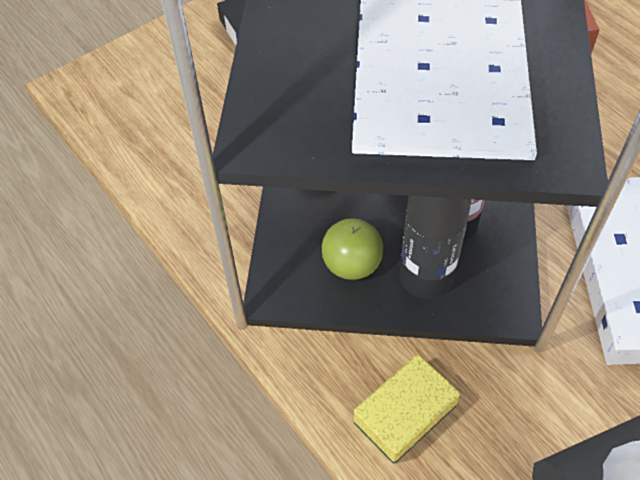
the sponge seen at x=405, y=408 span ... 0.095 m.
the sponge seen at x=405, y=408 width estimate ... 0.062 m.
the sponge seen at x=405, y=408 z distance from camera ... 0.784 m.
